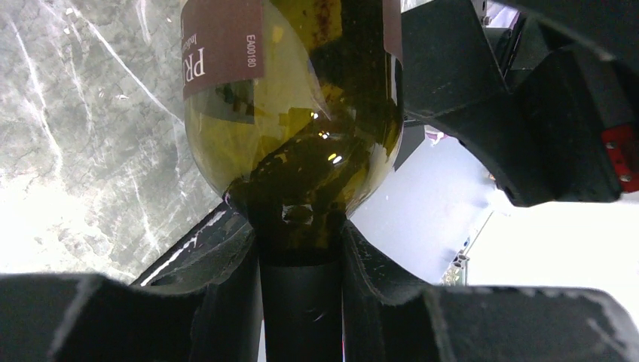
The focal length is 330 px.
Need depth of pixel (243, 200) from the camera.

9.7 centimetres.

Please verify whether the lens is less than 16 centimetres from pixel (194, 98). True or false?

True.

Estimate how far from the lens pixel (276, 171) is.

8.9 centimetres.

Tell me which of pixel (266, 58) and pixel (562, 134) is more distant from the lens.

Pixel (562, 134).

